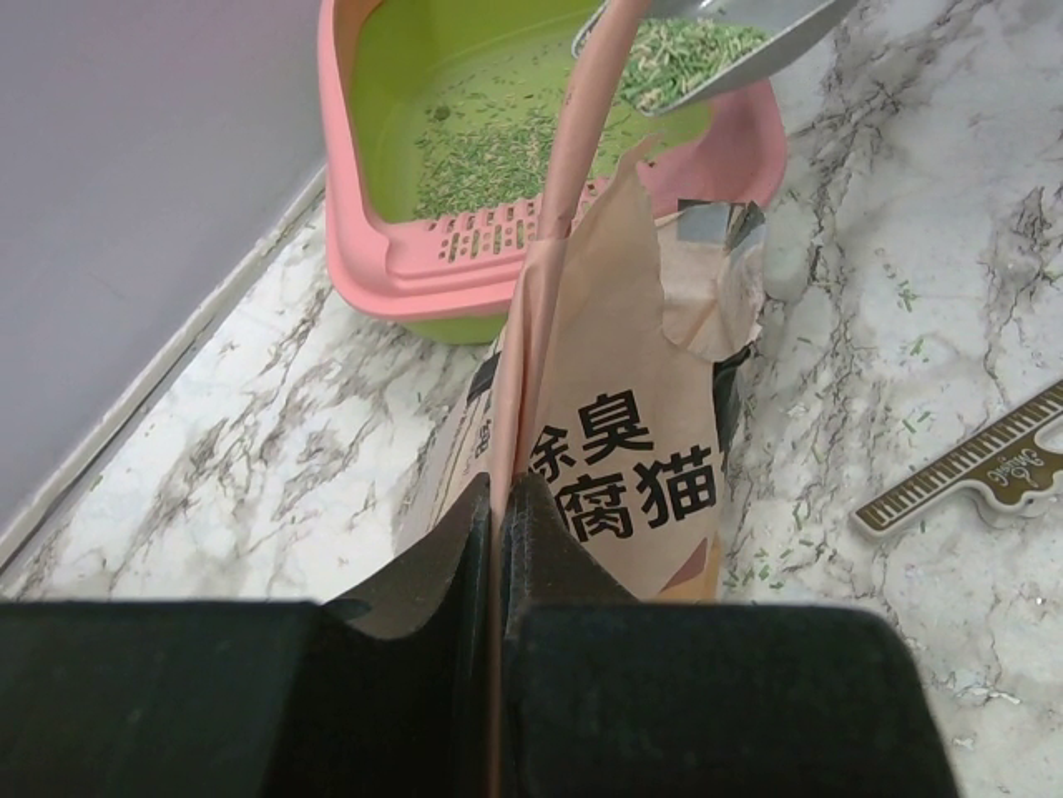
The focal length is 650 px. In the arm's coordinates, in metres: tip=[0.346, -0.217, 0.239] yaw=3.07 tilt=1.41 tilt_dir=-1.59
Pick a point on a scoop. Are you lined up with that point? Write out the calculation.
Scoop: at (799, 37)
Spot straight below the gripper: (506, 488)
Error right in the image ≈ 0.106 m
Error up in the image ≈ 0.195 m
Image right, in the arm's axes = (cos(yaw), sin(yaw)) = (cos(3.07), sin(3.07)) = (-0.997, 0.072)
Image up, in the arm's axes = (-sin(yaw), cos(yaw)) = (-0.072, -0.997)
Move = error right * image right + error up * image up = 0.106 * (-0.997, 0.072) + 0.195 * (-0.072, -0.997) = (-0.120, -0.187) m
New position = tip + move = (0.346, -0.217) + (-0.120, -0.187) = (0.226, -0.404) m
Length of the move = sqrt((-0.120)^2 + (-0.187)^2) = 0.222 m
Lined up (within 0.02 m)? 0.222 >= 0.02, so no
